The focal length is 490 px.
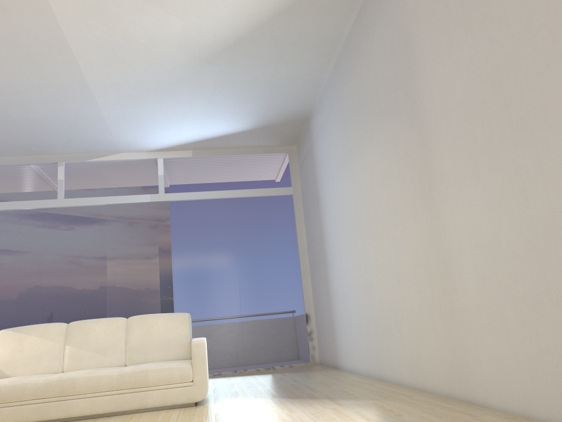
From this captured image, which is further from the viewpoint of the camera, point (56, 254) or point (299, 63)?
point (56, 254)

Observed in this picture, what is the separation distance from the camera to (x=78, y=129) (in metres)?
6.88

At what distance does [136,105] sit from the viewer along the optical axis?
6352 millimetres

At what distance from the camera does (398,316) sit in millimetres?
4259

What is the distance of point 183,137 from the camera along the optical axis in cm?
752

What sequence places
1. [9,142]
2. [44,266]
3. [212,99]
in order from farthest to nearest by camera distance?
[44,266]
[9,142]
[212,99]

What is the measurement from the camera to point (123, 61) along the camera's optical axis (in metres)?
5.35

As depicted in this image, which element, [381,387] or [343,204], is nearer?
[381,387]

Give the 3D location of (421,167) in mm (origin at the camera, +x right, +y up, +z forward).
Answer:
(1054, 324, 3657)

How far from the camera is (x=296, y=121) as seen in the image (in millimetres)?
7347

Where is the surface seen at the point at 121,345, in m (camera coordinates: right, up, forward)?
(-1.57, -1.33, 4.80)

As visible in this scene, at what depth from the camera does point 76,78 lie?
5582mm

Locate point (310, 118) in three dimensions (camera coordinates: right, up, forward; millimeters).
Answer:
(431, 1350, 7146)

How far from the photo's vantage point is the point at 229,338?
7.44 meters

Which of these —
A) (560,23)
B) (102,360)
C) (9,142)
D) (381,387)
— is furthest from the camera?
(9,142)

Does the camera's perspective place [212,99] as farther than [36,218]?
No

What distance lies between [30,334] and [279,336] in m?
3.77

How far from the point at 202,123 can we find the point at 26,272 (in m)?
7.29

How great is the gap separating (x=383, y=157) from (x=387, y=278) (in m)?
1.10

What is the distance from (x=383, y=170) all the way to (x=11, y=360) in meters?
3.91

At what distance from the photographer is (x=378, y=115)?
175 inches

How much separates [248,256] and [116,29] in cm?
407

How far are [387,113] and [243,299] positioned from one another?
4318mm
